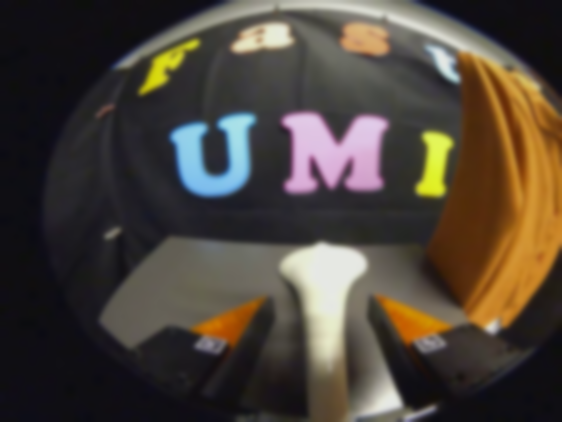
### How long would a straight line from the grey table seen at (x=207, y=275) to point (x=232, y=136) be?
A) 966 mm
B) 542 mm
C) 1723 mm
B

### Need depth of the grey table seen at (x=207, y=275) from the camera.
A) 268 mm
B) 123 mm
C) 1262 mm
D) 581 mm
A

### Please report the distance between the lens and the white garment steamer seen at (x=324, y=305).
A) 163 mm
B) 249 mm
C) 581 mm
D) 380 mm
A

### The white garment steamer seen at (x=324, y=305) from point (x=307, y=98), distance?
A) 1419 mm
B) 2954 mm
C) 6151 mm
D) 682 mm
D

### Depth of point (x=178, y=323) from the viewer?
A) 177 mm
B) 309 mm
A

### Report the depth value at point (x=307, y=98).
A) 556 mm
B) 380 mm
A

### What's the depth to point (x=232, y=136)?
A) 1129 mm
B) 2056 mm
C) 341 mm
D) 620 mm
D

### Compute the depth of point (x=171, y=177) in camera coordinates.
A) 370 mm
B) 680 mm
B

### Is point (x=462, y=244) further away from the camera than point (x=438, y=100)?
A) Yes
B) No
B

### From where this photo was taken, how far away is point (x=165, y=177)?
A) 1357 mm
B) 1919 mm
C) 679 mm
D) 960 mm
C

